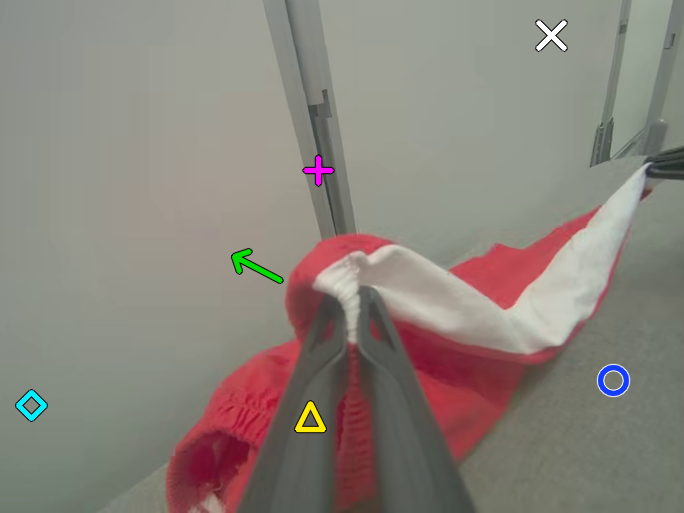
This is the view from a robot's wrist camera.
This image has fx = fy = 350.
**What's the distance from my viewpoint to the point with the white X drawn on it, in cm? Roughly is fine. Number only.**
69

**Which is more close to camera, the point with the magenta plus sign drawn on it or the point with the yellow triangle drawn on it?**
point with the yellow triangle drawn on it

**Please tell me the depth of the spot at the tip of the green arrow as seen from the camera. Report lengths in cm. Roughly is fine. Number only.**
43

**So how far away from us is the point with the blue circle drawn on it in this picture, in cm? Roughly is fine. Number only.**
18

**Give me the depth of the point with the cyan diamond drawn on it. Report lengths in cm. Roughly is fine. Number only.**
34

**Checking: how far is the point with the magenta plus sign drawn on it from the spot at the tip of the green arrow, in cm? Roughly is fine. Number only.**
16

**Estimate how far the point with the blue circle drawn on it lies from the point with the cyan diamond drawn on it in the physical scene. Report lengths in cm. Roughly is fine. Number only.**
48

